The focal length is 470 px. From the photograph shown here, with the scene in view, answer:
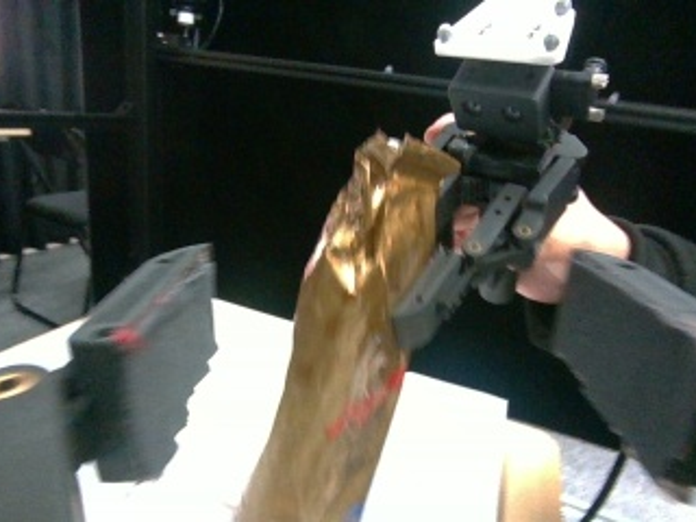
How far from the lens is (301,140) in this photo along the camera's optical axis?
128.3cm

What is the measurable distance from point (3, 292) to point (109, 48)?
3.913ft

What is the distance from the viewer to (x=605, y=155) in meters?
1.12

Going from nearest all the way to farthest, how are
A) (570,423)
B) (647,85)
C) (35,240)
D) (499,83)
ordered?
(499,83) → (647,85) → (570,423) → (35,240)

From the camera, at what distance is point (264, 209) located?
1379mm

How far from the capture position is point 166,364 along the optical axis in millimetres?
75

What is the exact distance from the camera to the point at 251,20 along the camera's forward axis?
132.0cm

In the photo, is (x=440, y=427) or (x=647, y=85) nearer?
(x=440, y=427)

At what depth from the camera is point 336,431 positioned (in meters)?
0.17

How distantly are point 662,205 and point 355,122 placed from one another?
2.496 ft

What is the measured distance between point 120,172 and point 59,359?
3.635 ft

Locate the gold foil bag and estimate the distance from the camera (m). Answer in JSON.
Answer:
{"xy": [355, 359], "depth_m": 0.168}

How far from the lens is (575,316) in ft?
0.30

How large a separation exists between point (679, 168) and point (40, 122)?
1.54 metres

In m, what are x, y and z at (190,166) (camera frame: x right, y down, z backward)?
(-0.479, -0.288, -1.421)

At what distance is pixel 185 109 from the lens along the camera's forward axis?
4.516ft

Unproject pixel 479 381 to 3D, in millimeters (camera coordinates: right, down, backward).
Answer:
(358, 328, -1284)

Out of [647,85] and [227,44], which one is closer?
[647,85]
